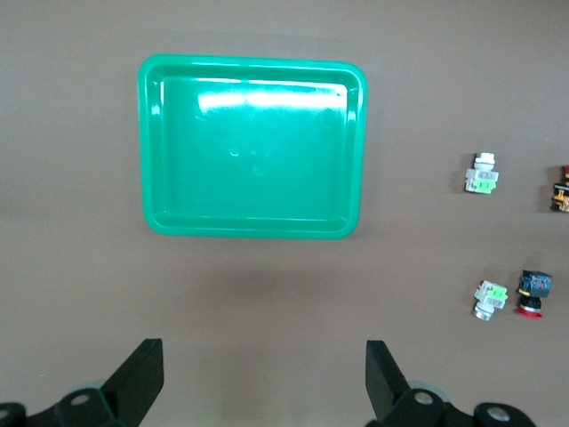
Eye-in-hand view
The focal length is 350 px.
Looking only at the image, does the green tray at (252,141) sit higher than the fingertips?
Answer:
yes
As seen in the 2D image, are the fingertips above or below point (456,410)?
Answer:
above
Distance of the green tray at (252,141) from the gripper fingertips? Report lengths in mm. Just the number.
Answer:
417
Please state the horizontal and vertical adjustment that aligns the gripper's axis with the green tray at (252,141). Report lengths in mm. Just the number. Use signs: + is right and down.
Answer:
(-45, -147)
